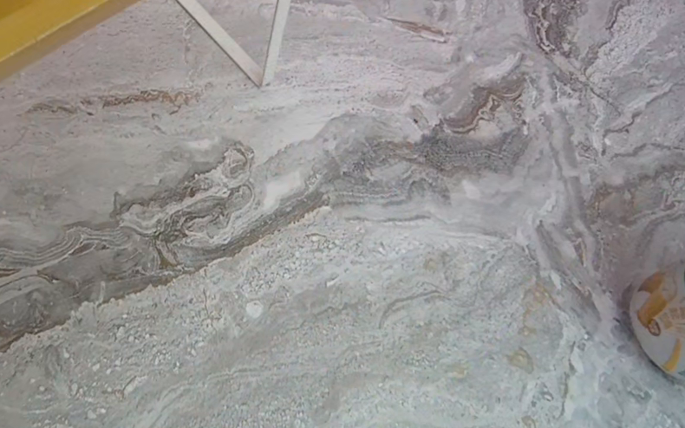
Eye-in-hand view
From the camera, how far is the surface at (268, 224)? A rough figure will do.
Around 391 mm.
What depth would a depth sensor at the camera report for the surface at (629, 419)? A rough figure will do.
I'd say 403 mm.
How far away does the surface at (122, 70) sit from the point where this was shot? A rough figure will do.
Maybe 409 mm.
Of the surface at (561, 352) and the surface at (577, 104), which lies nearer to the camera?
The surface at (561, 352), I think.
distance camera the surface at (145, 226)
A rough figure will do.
Its depth is about 368 mm.
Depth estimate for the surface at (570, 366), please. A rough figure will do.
Its depth is about 407 mm.
